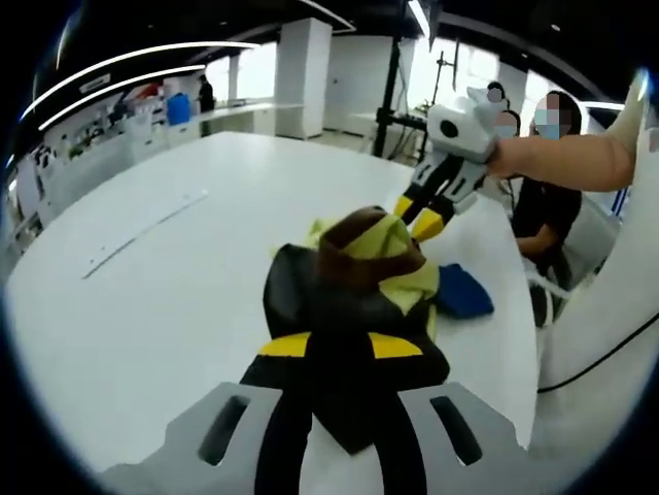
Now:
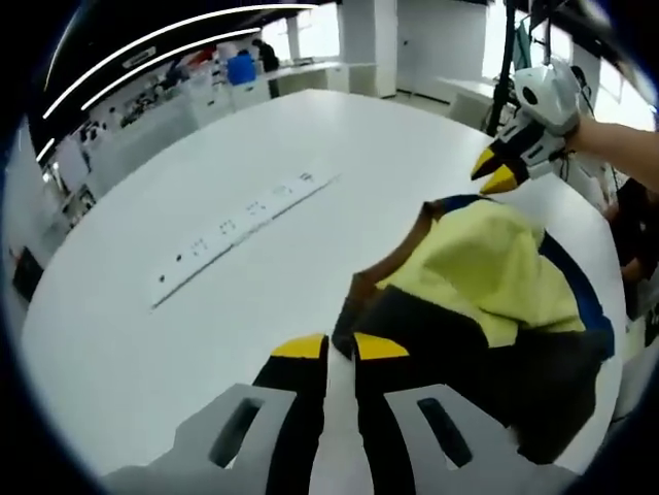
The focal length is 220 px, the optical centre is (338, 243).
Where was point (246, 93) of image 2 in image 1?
[180, 134]
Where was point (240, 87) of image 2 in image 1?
[175, 127]
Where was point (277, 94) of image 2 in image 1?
[209, 133]
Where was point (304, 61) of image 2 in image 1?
[237, 102]
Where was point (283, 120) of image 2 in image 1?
[191, 159]
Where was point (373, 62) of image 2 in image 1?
[300, 103]
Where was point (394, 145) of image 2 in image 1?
[258, 171]
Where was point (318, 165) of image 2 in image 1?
[197, 190]
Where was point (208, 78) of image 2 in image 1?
[148, 117]
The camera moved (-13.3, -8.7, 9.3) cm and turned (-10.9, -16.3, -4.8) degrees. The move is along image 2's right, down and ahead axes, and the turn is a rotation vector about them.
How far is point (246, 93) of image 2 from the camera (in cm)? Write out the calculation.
In image 1: (180, 134)
Lens distortion: too large to triangulate
Depth ≈ 160.6 cm
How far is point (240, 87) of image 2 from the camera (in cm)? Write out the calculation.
In image 1: (175, 127)
Lens distortion: too large to triangulate
Depth ≈ 153.3 cm
